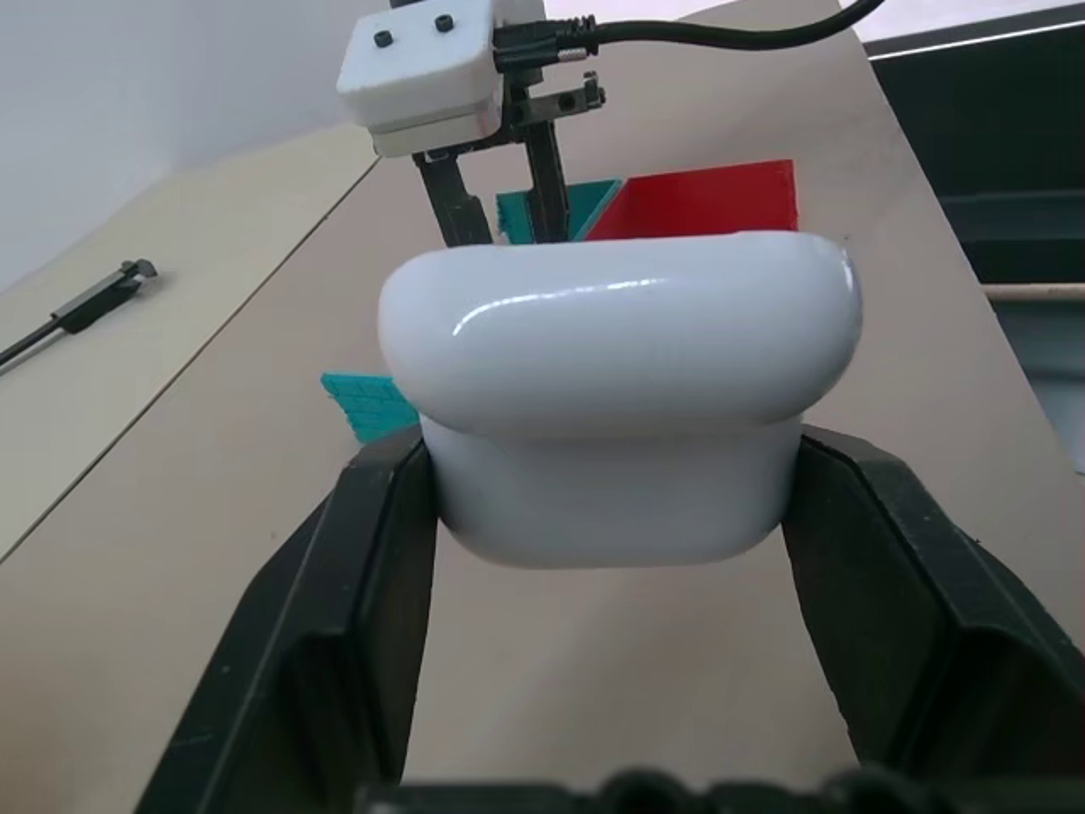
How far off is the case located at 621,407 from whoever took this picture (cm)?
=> 7.0 cm
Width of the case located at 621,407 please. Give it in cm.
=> 4.4 cm
